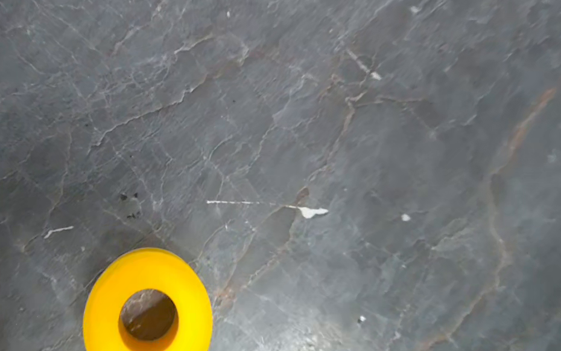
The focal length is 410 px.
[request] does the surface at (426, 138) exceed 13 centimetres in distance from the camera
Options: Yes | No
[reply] Yes
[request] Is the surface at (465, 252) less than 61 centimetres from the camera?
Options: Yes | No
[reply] Yes
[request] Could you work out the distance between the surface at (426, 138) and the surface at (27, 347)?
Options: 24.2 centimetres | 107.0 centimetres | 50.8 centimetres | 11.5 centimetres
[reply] 24.2 centimetres
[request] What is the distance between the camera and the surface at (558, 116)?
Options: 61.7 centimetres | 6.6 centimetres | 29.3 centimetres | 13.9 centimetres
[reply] 29.3 centimetres
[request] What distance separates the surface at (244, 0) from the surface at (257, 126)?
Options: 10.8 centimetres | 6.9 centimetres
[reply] 6.9 centimetres
